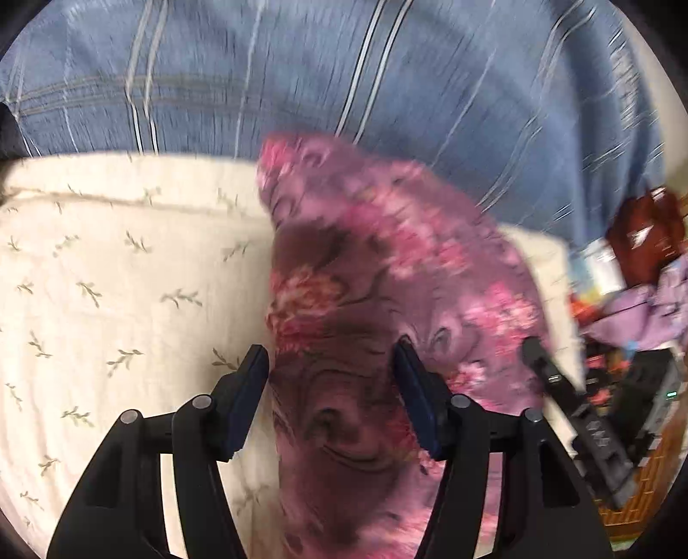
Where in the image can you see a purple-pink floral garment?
(370, 293)

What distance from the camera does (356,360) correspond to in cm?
10.5

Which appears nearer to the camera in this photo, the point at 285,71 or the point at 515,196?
the point at 285,71

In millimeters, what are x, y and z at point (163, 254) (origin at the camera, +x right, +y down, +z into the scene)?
(-102, -16, 133)

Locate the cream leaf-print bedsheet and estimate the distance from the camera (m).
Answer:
[112,293], 0.114 m

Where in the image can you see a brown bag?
(645, 237)

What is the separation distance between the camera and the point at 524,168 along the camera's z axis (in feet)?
0.669

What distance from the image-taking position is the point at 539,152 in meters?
0.188

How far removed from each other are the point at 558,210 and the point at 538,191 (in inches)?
2.91

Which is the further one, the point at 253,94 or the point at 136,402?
the point at 253,94

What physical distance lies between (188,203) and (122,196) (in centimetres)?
5.5

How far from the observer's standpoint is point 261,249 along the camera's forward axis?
15.5cm

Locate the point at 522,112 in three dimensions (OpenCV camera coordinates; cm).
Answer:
(16.7, -15.2, 15.6)

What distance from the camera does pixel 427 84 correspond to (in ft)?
0.468

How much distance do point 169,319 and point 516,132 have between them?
0.306m

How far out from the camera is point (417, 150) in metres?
0.185

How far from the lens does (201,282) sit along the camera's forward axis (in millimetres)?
136

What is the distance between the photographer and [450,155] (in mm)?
191

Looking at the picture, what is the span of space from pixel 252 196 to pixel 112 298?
113 millimetres

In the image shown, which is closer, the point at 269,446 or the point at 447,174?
the point at 269,446
